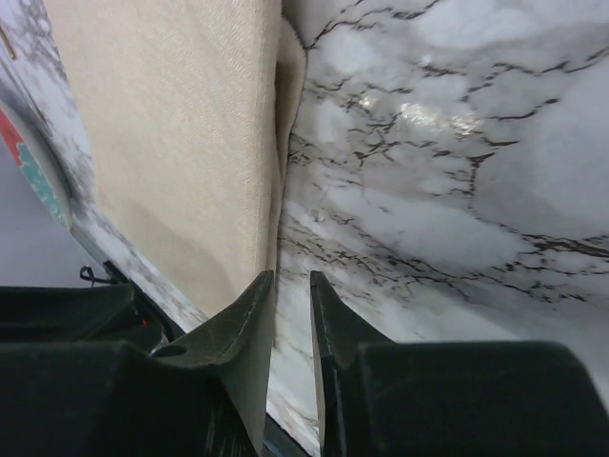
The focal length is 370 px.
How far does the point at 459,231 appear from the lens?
12.1 cm

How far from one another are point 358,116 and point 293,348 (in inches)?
7.01

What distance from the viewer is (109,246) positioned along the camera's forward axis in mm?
550

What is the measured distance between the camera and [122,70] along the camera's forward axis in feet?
0.771

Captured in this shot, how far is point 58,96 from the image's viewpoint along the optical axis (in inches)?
14.49

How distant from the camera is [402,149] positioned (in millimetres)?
121

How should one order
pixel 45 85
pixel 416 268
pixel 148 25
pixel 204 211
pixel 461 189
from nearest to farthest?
1. pixel 461 189
2. pixel 416 268
3. pixel 148 25
4. pixel 204 211
5. pixel 45 85

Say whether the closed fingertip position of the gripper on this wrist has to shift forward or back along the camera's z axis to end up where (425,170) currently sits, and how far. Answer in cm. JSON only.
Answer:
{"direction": "back", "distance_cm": 3.0}

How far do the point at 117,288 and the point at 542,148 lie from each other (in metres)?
0.225

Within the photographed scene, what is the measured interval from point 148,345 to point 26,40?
12.84 inches

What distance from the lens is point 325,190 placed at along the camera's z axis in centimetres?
15.7

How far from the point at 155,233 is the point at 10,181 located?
51.7cm

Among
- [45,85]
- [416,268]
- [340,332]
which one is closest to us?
[340,332]

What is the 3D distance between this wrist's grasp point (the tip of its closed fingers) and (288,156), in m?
0.054

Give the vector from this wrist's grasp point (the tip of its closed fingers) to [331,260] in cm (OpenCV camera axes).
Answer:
(1.8, -0.5, 2.8)

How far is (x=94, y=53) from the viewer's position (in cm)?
25.1

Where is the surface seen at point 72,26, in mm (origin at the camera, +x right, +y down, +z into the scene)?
(-162, -141, 256)

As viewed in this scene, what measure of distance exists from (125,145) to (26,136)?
299 millimetres

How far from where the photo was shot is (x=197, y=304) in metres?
0.307

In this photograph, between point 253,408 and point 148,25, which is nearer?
point 253,408

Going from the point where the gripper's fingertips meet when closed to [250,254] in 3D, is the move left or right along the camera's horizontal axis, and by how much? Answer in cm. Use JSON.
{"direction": "left", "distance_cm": 2.1}

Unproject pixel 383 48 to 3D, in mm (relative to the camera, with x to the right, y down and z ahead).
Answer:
(22, -54, 110)

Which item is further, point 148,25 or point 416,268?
point 148,25

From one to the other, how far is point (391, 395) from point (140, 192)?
30.1 centimetres

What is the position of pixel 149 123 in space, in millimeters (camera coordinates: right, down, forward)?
(-101, -68, 237)

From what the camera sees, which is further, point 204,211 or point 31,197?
point 31,197

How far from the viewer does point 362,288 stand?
0.562ft
